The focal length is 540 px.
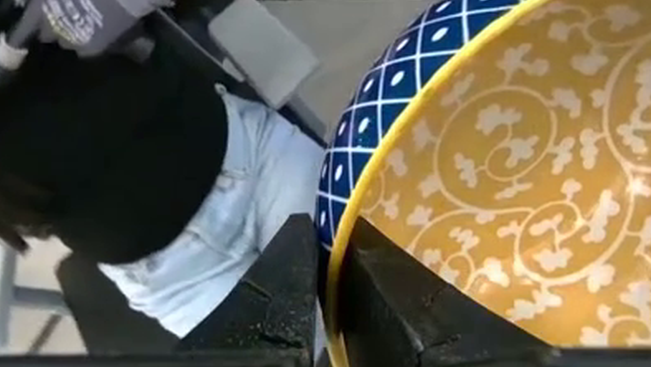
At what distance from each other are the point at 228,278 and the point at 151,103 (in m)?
0.279

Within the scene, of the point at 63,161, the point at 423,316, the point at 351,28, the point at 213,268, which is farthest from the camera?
the point at 351,28

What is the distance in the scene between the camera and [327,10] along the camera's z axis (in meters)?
1.988

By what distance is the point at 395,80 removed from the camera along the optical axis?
95 millimetres

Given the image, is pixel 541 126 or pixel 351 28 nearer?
pixel 541 126

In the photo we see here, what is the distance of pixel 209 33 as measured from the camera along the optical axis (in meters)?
0.856

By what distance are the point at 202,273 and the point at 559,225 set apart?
66.0 cm

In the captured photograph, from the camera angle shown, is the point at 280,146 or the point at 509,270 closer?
the point at 509,270

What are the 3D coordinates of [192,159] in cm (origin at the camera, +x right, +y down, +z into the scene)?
(-17.5, -3.2, 69.2)

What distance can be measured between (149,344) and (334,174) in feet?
2.772

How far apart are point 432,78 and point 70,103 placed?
561mm

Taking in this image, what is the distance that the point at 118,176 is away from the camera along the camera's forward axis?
637 millimetres

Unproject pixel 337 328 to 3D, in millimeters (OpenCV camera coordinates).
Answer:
(2, 26, 98)

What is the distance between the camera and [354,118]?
100 mm

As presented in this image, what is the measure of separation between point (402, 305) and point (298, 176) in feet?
2.331

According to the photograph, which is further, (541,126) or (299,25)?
(299,25)

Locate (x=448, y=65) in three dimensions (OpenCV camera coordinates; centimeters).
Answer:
(2.0, -1.9, 8.7)

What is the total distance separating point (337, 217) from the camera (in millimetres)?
93

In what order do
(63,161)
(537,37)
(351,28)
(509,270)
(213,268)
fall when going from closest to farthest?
(537,37)
(509,270)
(63,161)
(213,268)
(351,28)

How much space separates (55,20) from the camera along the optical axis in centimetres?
43.6

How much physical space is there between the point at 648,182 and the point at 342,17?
1.877 metres

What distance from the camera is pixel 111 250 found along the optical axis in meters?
0.707

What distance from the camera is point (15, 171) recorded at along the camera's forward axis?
56.4cm
